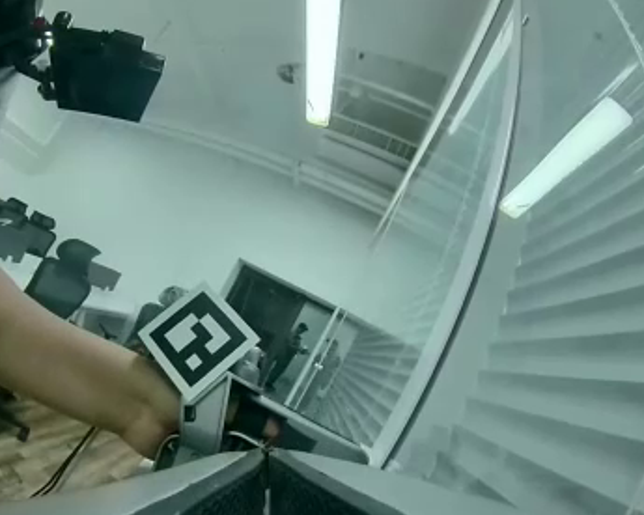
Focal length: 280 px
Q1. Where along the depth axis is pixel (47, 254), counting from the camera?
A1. 2.86 m.

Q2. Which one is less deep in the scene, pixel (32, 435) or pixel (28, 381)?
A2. Pixel (28, 381).

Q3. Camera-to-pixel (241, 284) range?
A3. 3.29 m.

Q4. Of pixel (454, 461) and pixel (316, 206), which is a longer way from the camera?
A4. Pixel (316, 206).

